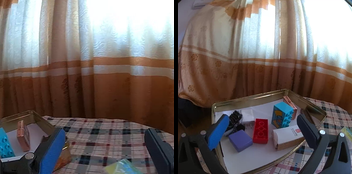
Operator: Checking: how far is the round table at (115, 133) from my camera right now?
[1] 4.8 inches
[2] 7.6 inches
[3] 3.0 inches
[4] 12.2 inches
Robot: [4]
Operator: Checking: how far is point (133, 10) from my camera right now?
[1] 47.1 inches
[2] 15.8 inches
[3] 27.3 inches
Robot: [2]
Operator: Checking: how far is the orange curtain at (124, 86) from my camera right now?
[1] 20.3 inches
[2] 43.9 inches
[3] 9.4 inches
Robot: [1]
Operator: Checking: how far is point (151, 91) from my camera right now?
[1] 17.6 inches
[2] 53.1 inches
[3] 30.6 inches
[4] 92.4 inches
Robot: [1]
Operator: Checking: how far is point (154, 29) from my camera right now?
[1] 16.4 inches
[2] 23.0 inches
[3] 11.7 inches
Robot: [1]
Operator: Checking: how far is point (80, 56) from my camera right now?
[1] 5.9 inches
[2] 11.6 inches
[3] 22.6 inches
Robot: [3]
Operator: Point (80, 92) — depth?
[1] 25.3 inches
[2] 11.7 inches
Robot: [1]
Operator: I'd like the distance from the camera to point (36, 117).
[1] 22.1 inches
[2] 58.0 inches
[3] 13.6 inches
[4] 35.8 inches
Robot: [3]
